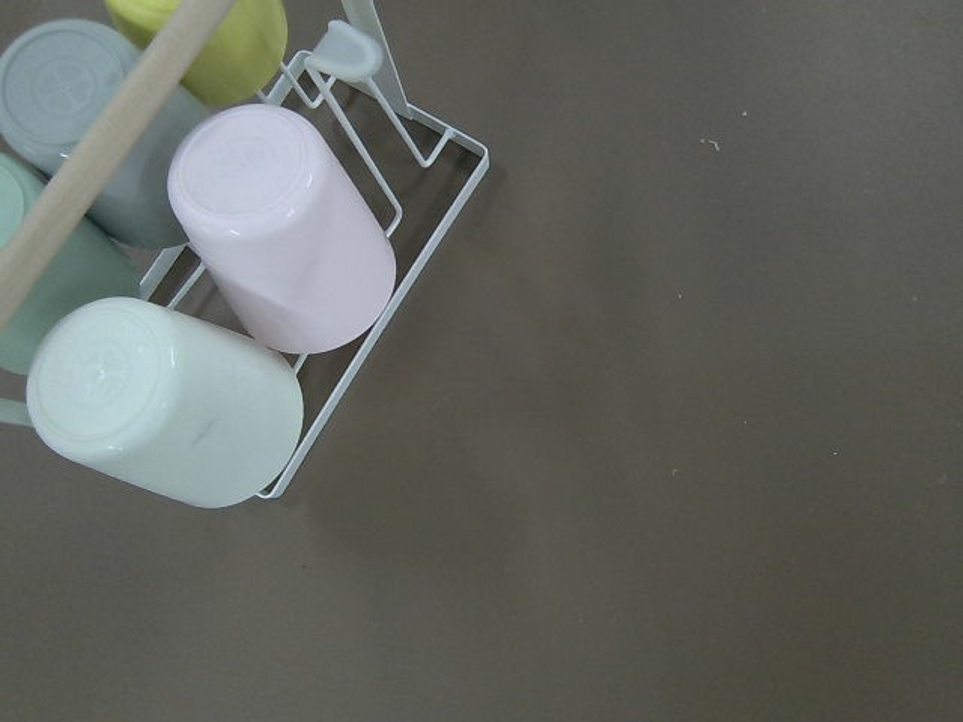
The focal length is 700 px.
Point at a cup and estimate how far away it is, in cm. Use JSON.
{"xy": [289, 239], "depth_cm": 24.5}
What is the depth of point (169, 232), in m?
0.31
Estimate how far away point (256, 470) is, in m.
0.28
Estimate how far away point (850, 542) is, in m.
0.36
